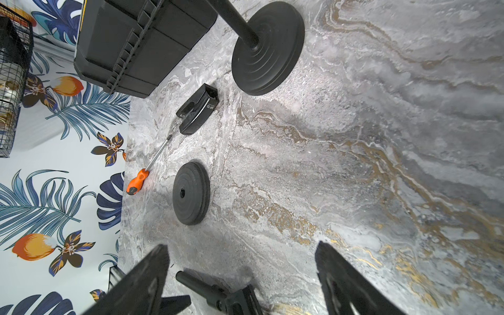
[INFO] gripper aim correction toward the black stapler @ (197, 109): Left by 87 mm; up by 13 mm
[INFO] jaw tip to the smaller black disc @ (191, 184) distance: 242 mm
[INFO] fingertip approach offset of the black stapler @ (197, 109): 253 mm
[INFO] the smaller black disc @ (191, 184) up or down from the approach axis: Down
